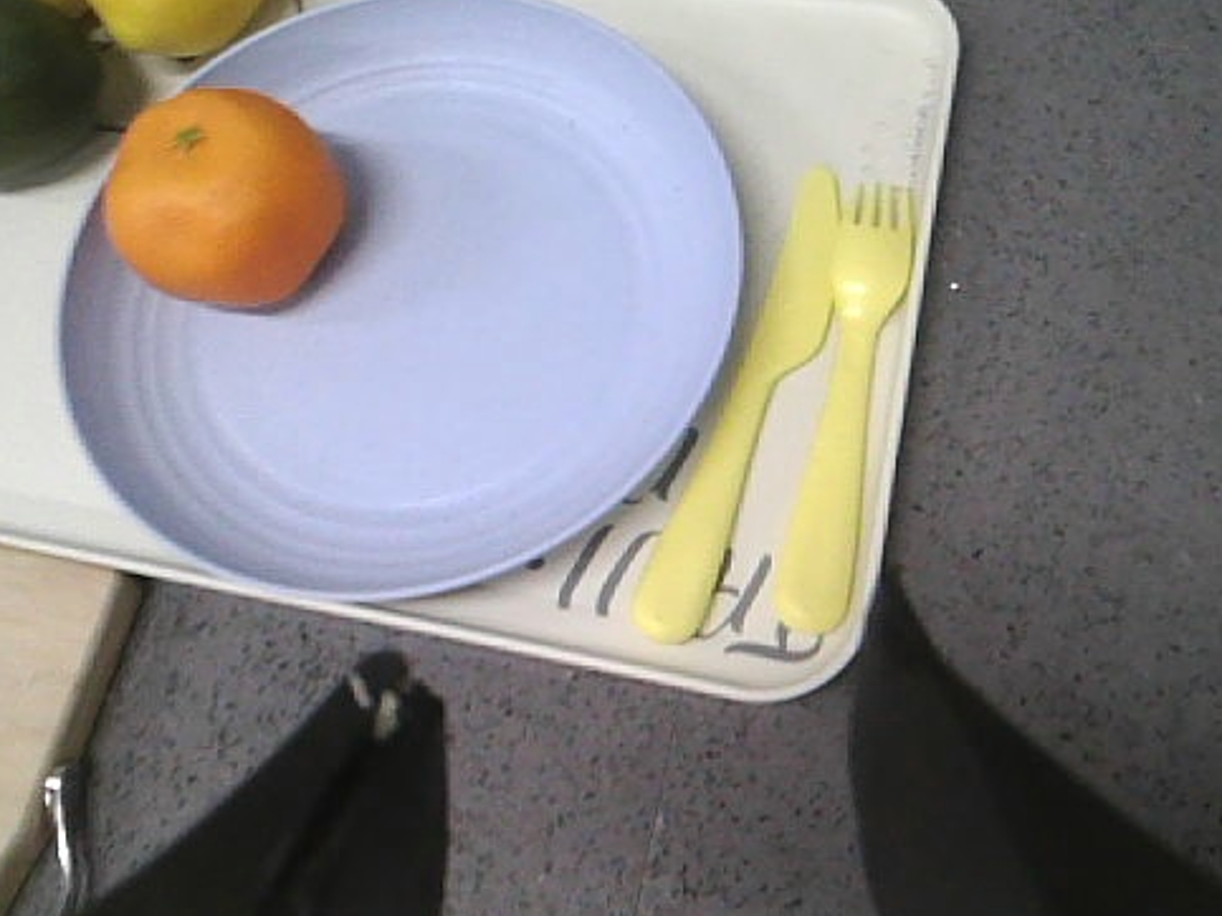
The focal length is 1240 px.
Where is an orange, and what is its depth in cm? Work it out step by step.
Location: (226, 193)
Edge pixels: (120, 144), (328, 249)
Span in pixels = sqrt((328 - 120)^2 + (249 - 144)^2) = 233 px
Actual span ≈ 7.1 cm
Depth = focal length * actual span / span in pixels = 1240 * 7.1 / 233 = 37.8 cm
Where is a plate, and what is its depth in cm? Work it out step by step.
Location: (502, 347)
Edge pixels: (200, 562), (612, 30)
Span in pixels = sqrt((612 - 200)^2 + (562 - 30)^2) = 673 px
Actual span ≈ 22.2 cm
Depth = focal length * actual span / span in pixels = 1240 * 22.2 / 673 = 40.9 cm
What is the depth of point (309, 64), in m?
0.471
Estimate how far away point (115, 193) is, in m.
0.394
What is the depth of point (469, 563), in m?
0.370
